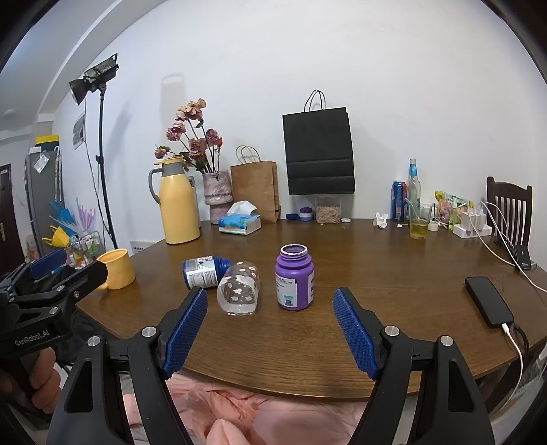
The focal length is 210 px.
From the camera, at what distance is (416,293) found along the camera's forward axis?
1.025ft

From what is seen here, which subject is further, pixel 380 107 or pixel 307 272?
pixel 380 107

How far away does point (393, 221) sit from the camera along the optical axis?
0.764 meters

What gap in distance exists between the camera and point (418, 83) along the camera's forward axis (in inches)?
22.49

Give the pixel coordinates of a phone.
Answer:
[488, 301]

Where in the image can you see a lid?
(306, 210)

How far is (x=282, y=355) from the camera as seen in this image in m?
0.238

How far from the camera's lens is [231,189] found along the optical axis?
3.070 feet

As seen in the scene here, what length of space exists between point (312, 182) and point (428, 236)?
1.530 feet

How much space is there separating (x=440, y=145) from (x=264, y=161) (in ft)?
2.645

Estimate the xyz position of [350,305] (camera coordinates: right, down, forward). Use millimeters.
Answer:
(40, 37, 96)

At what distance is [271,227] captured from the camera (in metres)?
0.822

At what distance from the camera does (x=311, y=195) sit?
2.929 feet

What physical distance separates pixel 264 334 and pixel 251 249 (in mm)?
356

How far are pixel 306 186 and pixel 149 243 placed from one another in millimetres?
1117

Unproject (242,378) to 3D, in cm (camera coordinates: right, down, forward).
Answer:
(-3.3, 17.3, 20.5)

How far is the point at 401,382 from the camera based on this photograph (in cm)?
4.7

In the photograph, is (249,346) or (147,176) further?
(147,176)
